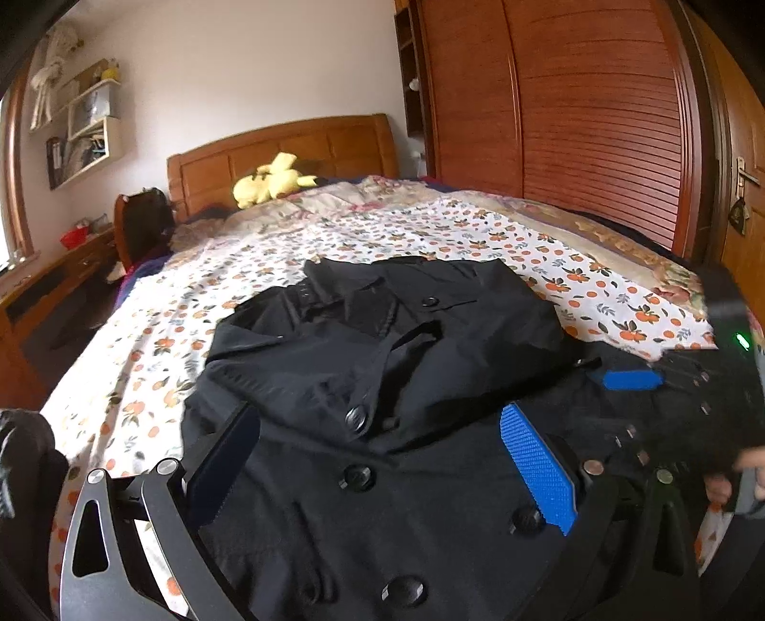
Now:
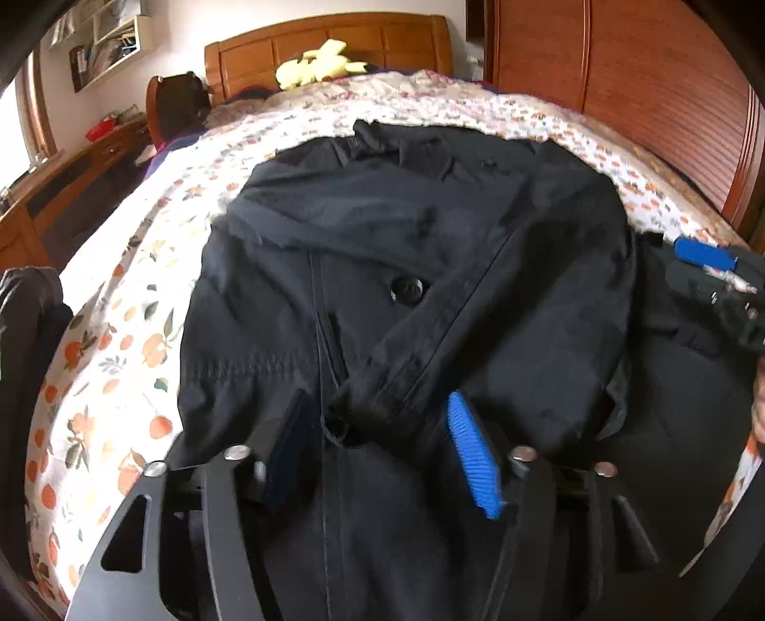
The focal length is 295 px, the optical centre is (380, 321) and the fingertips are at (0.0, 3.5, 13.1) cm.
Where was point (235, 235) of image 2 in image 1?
[206, 417]
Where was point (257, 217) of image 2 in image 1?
[222, 400]
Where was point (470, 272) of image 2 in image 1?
[413, 460]
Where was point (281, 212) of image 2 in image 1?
[242, 393]
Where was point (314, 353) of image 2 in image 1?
[288, 536]
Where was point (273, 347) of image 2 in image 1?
[255, 531]
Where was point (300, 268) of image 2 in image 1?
[265, 455]
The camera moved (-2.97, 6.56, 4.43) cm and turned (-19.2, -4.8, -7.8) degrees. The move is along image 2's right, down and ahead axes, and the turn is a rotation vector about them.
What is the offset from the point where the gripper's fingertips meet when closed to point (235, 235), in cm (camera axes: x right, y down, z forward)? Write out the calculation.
In image 1: (206, 417)
Lens distortion: too large to triangulate
Depth: about 25.0 cm
Right of the camera: about -13.9 cm
Down from the camera: about -8.3 cm
From the fingertips = (right, down, depth) - fingertips = (-13.9, -8.3, 25.0) - (0.0, 3.5, 13.1) = (-13.9, -11.8, 11.9) cm
Between the fingers? no
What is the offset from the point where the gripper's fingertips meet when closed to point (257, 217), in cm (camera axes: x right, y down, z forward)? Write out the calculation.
In image 1: (222, 400)
Lens distortion: too large to triangulate
Depth: about 24.4 cm
Right of the camera: about -11.4 cm
Down from the camera: about -9.7 cm
From the fingertips = (right, down, depth) - fingertips = (-11.4, -9.7, 24.4) - (0.0, 3.5, 13.1) = (-11.4, -13.2, 11.3) cm
Between the fingers? no
